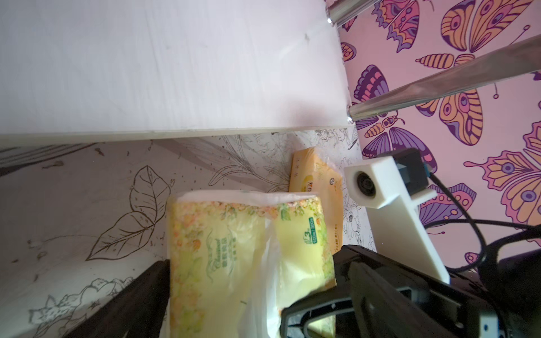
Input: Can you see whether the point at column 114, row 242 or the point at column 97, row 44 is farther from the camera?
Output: point at column 114, row 242
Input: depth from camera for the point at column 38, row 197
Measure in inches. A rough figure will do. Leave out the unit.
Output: 4
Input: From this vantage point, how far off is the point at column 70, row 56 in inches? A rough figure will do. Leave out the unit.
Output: 3
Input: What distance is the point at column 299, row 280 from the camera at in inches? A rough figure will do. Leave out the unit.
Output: 4
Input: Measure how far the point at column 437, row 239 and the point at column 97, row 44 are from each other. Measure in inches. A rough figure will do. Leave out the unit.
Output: 27
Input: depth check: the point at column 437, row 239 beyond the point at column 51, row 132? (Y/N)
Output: Y
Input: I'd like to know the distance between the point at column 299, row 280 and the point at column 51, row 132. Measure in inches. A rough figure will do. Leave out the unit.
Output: 5
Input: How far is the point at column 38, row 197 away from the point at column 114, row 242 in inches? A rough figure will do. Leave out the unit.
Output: 2
